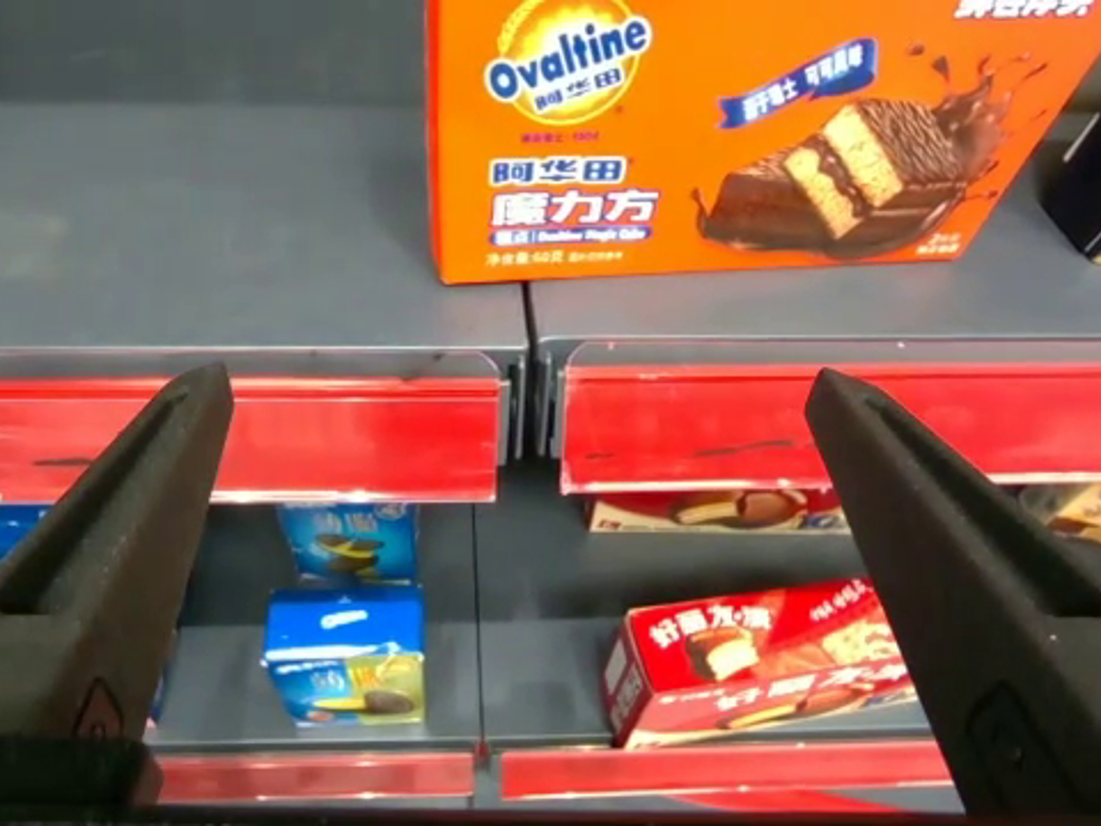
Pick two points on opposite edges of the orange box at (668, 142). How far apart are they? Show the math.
Actual span ≈ 17.5 cm
Edge pixels: (430, 142), (1035, 142)
Span in the image = 1035 - 430 = 605 px
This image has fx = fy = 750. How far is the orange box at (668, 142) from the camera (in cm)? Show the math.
Distance = focal length · actual span / span in the image = 750 · 17.5 / 605 = 21.7 cm
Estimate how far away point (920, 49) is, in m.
0.19
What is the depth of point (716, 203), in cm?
22.3
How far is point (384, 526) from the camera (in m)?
0.54
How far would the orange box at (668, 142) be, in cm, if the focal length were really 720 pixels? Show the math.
Distance = focal length · actual span / span in the image = 720 · 17.5 / 605 = 20.8 cm
